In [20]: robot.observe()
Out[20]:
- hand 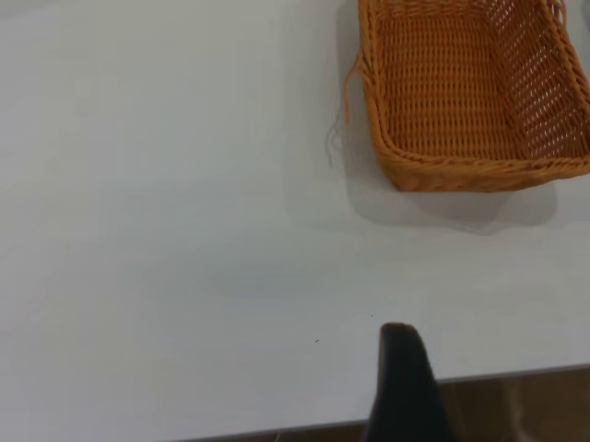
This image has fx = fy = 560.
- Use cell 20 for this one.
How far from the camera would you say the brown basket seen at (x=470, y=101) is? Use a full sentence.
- The brown basket seen at (x=470, y=101) sits 60.4 centimetres from the camera.
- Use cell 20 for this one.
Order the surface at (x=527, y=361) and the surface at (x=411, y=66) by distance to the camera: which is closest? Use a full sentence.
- Looking at the surface at (x=527, y=361) and the surface at (x=411, y=66), the camera sits closer to the surface at (x=527, y=361).
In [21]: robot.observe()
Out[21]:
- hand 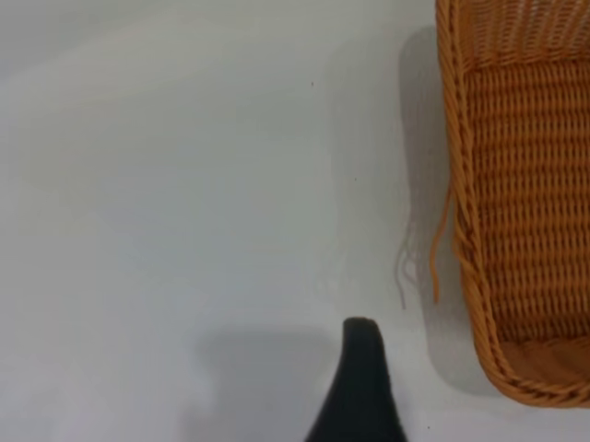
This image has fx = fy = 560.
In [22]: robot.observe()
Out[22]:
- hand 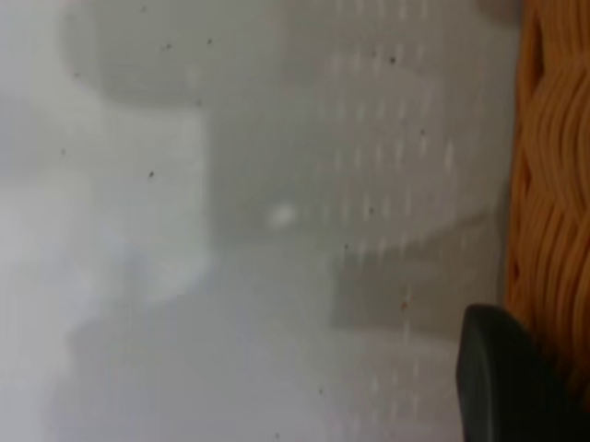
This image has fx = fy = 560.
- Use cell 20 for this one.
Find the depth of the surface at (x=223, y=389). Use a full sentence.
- From the lens, the surface at (x=223, y=389) is about 46.2 centimetres away.
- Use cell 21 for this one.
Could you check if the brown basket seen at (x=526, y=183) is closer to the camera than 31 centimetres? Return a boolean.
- False
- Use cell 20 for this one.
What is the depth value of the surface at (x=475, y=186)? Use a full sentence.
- The surface at (x=475, y=186) appears at a camera distance of 53.1 centimetres.
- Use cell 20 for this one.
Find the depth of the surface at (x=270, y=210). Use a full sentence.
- Looking through the camera, the surface at (x=270, y=210) is about 54.4 centimetres away.
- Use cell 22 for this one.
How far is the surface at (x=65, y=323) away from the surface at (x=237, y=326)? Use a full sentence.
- Taking depth into account, the surface at (x=65, y=323) and the surface at (x=237, y=326) are 4.7 centimetres apart.
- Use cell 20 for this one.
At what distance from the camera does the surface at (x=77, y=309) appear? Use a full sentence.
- Seen from the camera, the surface at (x=77, y=309) lies at a depth of 48.8 centimetres.
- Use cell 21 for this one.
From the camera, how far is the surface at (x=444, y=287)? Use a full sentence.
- From the lens, the surface at (x=444, y=287) is about 44.8 centimetres away.
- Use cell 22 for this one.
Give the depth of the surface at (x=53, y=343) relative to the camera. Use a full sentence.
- Measured from the camera, the surface at (x=53, y=343) is 15.9 centimetres away.
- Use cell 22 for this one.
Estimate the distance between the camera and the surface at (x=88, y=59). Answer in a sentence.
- The distance from the camera to the surface at (x=88, y=59) comes out to 14.5 centimetres.
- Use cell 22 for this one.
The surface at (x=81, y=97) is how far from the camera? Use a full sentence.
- In camera coordinates, the surface at (x=81, y=97) has a depth of 14.7 centimetres.
